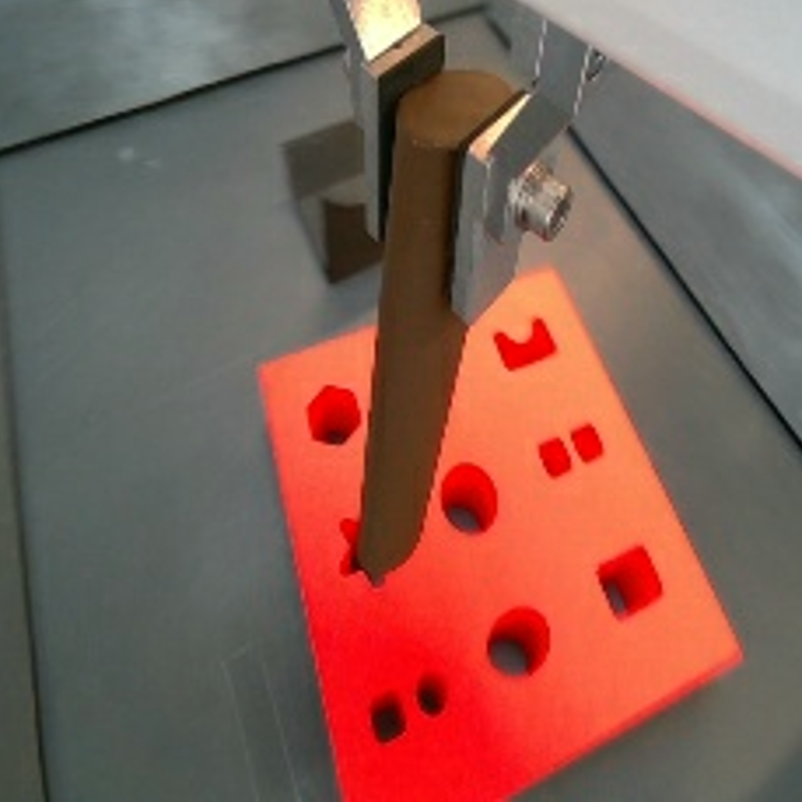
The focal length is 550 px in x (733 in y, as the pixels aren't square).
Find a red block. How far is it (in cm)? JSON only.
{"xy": [551, 597], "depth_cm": 31.6}
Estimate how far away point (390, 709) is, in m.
0.310
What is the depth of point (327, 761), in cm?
31.6
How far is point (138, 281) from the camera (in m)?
0.456
